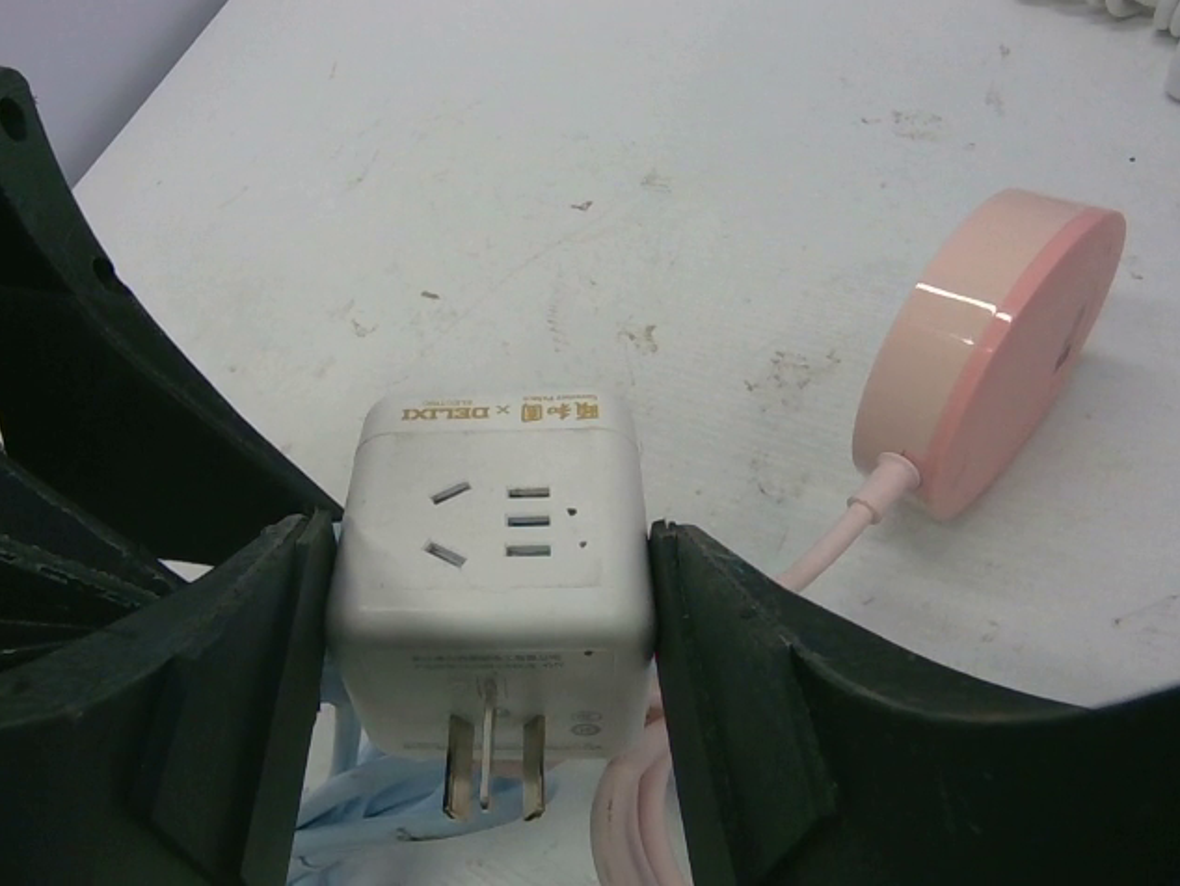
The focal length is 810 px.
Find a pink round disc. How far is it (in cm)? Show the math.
Pixel: (978, 354)
Endpoints: (915, 464), (1066, 201)
Size in the image = sqrt((1066 - 915)^2 + (464 - 201)^2) = 303 px
Real size ≈ 8.3 cm
Depth = focal length * real size / size in the image = 810 * 8.3 / 303 = 22.2 cm
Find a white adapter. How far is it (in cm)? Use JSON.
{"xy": [490, 592], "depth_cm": 13.3}
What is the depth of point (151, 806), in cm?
7.2
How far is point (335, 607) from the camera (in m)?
0.134
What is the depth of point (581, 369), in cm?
37.0
